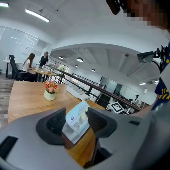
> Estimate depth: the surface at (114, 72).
Depth: 562 cm.
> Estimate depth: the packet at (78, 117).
Depth: 19 cm.
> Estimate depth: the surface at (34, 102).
Depth: 27 cm.
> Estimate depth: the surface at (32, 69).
Depth: 104 cm.
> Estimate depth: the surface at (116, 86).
Depth: 584 cm.
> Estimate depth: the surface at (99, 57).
Depth: 450 cm.
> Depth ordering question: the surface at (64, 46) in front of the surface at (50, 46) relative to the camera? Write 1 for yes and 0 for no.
1
